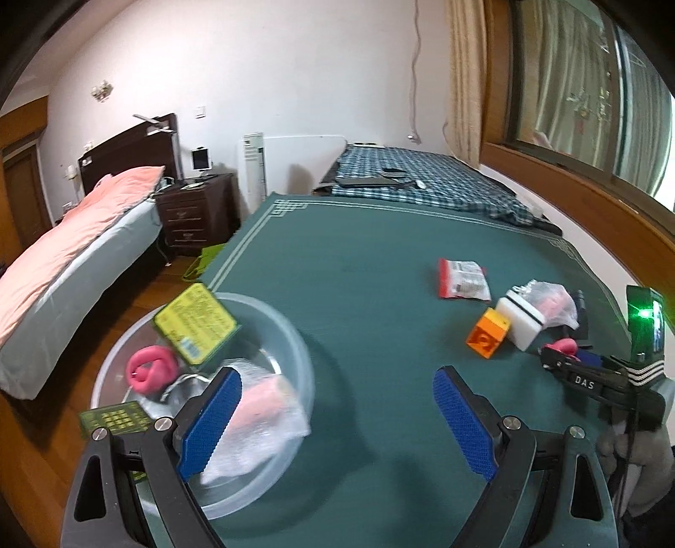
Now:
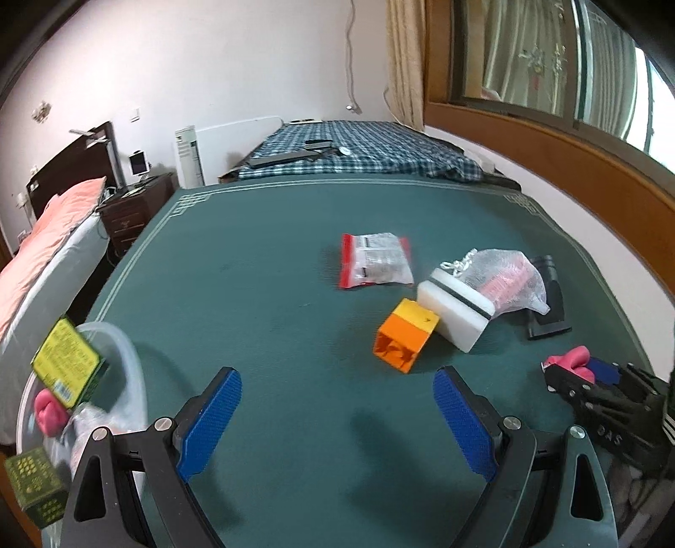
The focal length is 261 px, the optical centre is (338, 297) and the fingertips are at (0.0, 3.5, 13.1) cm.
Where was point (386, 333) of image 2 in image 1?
[482, 327]
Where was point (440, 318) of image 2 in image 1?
[511, 324]
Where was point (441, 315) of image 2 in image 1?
[512, 321]
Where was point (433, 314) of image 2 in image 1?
[507, 320]
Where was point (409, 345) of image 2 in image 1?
[496, 337]
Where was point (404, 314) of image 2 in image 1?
[490, 317]
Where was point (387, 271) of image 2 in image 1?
[473, 289]
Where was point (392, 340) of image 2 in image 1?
[485, 333]
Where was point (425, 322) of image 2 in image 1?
[503, 324]
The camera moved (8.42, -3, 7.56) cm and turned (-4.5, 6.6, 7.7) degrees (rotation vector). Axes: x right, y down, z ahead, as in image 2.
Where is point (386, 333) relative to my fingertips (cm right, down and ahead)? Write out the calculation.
Match in image 1: (482, 327)
Lens distortion: too large to triangulate
Depth ≈ 17.0 cm
Right of the camera ≈ 3.2 cm
Down from the camera ≈ 2.5 cm
From the fingertips = (right, down, depth) − fingertips = (3.2, 2.5, 17.0) − (0.0, 3.5, 13.1) = (3.2, -1.0, 3.9) cm
Would the fingertips close on that exact spot? no
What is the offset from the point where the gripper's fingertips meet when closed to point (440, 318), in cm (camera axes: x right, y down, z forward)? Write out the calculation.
Match in image 1: (511, 324)
Lens distortion: large, but it has little effect on this depth
With the camera's turn undone = (511, 324) rotated by (4.5, -6.6, -7.7) degrees = (471, 282)
Disparity in y = 282 − 318 = -36 px
Pixels from centre = 282 − 297 = -15 px
Depth = (focal length × move down − pixels from centre × move ahead) ÷ disparity = (261 × (-3) − (-15) × 7.56) ÷ (-36) = (-783 − (-113.4)) ÷ (-36) = -669.6 ÷ (-36) = 18.6 cm
Right of the camera ≈ 7.7 cm
Down from the camera ≈ 1.7 cm
From the fingertips = (right, down, depth) − fingertips = (7.7, 1.7, 18.6) − (0.0, 3.5, 13.1) = (7.7, -1.8, 5.5) cm
Would the fingertips close on that exact spot? no
